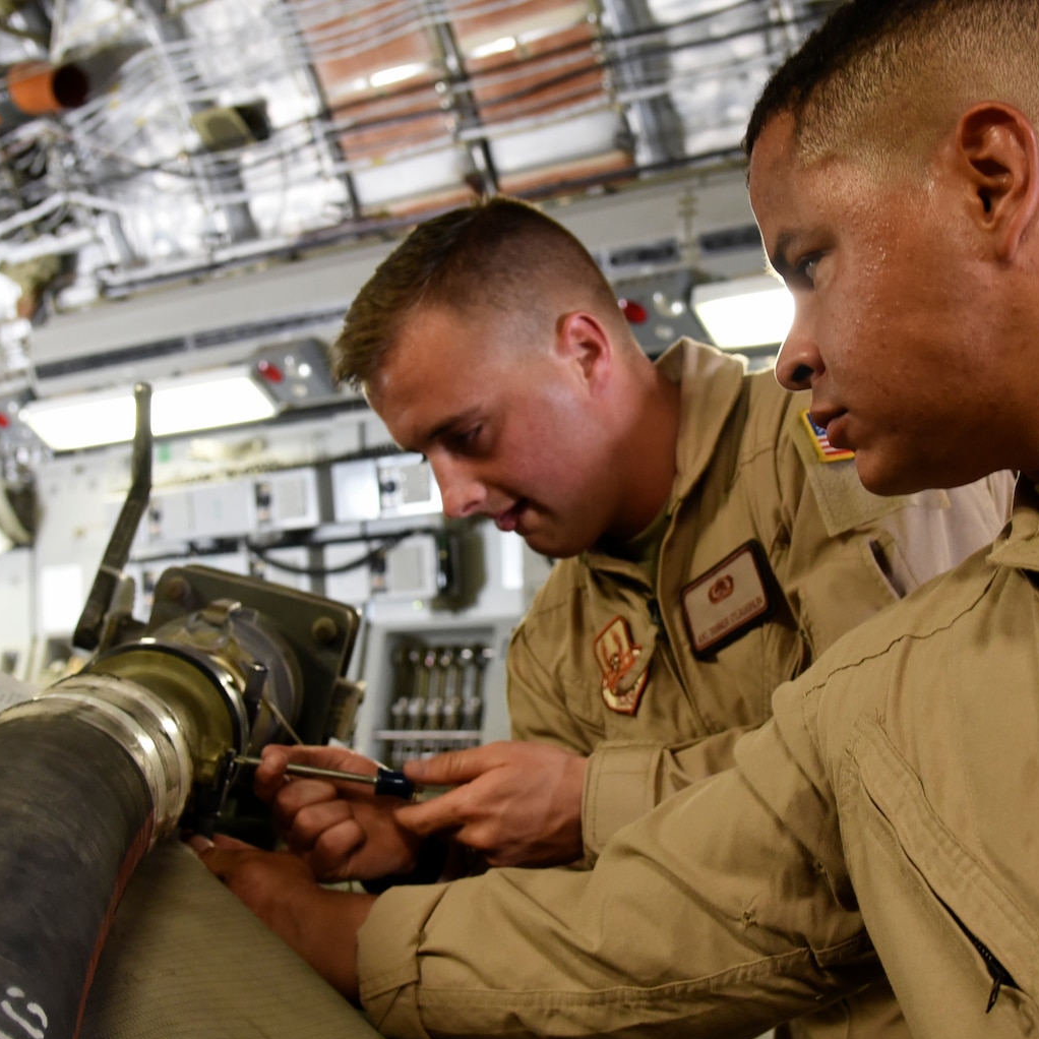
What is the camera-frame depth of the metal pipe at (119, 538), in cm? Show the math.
Edge pixels: (151, 387), (85, 650)
Real size across the line of sight ≈ 38.5 cm
Size in the image = √((151 − 85)² + (650 − 387)²) = 271 px
Focal length ≈ 1030 px
Depth = focal length × real size / size in the image = 1030 × 38.5 / 271 = 146.3 cm
